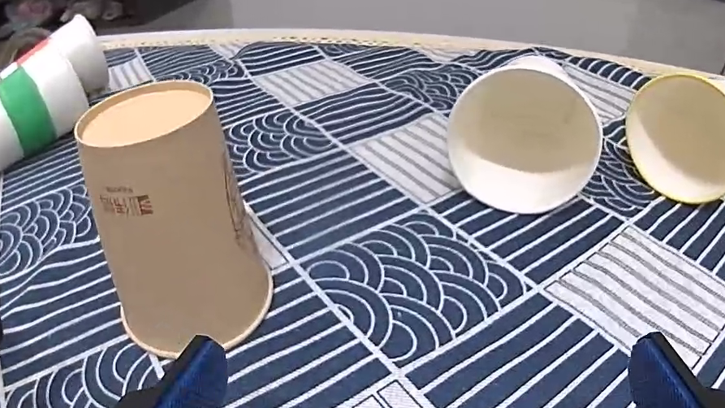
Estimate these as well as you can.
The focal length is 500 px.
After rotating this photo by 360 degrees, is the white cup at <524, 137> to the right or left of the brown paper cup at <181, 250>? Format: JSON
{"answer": "right"}
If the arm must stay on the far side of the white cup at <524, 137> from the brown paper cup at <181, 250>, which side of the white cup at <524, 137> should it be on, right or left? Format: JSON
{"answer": "right"}
